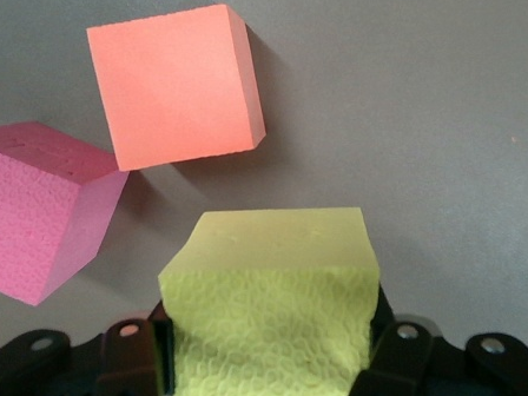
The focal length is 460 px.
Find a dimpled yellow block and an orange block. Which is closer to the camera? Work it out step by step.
Dimpled yellow block: pixel (269, 292), depth ≈ 12.4 cm
Orange block: pixel (177, 81), depth ≈ 19.1 cm
Depths: 12.4 < 19.1
Answer: dimpled yellow block
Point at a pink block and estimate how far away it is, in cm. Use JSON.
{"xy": [25, 196], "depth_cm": 19.6}
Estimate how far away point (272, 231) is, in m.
0.152
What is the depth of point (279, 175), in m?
0.255
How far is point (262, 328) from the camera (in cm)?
12.5
